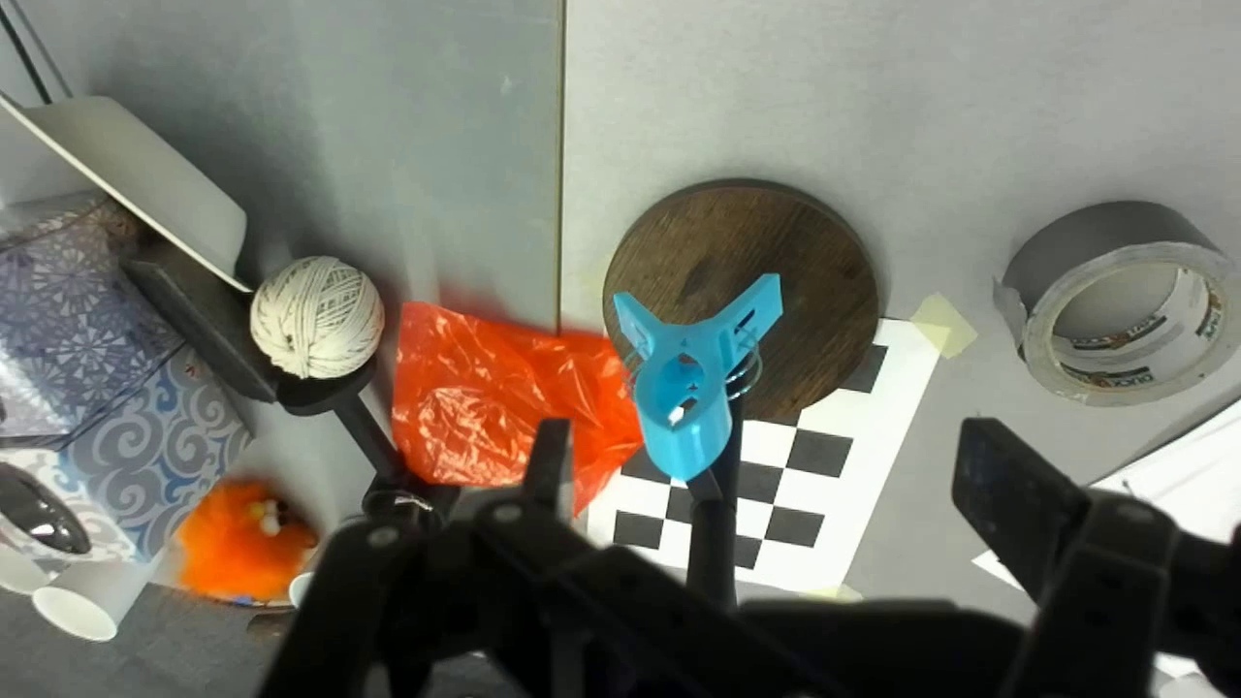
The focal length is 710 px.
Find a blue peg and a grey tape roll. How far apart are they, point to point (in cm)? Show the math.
Blue peg: pixel (689, 444), depth: about 24.3 cm
Grey tape roll: pixel (1087, 237), depth: about 35.5 cm
Difference in the image plane: about 22.7 cm
Depth difference = 35.5 - 24.3 = 11.2 cm
Total distance = sqrt(difference in the image plane^2 + depth difference^2) = sqrt(22.7^2 + 11.2^2) = 25.3 cm
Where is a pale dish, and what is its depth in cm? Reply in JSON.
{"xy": [146, 165], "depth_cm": 36.7}
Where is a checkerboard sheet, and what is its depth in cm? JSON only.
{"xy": [815, 454], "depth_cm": 50.5}
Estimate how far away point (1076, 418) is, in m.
0.451
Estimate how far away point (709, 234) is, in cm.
41.3
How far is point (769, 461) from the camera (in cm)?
51.7
